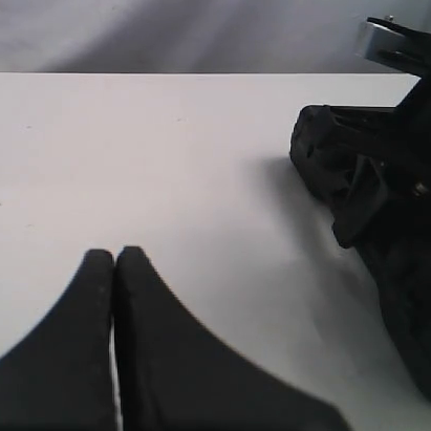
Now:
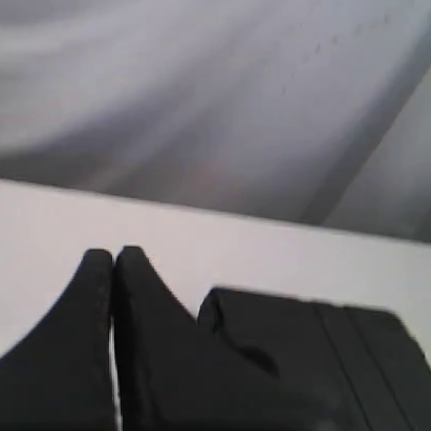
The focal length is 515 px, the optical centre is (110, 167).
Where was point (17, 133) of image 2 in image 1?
[60, 42]
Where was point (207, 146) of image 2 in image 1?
[266, 21]
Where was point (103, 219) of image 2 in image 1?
[164, 86]
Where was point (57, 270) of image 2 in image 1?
[122, 128]
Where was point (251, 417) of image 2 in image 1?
on the gripper
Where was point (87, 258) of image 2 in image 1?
on the gripper
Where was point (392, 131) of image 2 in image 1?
out of view
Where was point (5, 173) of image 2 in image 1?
hidden
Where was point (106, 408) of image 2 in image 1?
on the gripper
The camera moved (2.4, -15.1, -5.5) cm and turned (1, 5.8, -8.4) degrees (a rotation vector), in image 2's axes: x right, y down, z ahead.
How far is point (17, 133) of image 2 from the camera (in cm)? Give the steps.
In image 1: (60, 42)
Lens distortion: small
Without the rotation = (60, 42) rotated by (-1, -5.8, 8.4) degrees = (26, 40)
Shift in y = 40 − 133 = -93 px
Pixels from centre = 40 − 167 = -127 px
Depth = (focal length × move down − pixels from centre × move ahead) ÷ shift = (515 × (-15.1) − (-127) × (-5.5)) ÷ (-93) = (-7776.5 − 698.5) ÷ (-93) = -8475 ÷ (-93) = 91.1 cm
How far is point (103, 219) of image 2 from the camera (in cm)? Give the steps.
In image 1: (164, 86)
Lens distortion: small
Without the rotation = (164, 86) rotated by (-1, -5.8, 8.4) degrees = (122, 101)
Shift in y = 101 − 219 = -118 px
Pixels from centre = 101 − 167 = -66 px
Depth = (focal length × move down − pixels from centre × move ahead) ÷ shift = (515 × (-15.1) − (-66) × (-5.5)) ÷ (-118) = (-7776.5 − 363) ÷ (-118) = -8139.5 ÷ (-118) = 69.0 cm
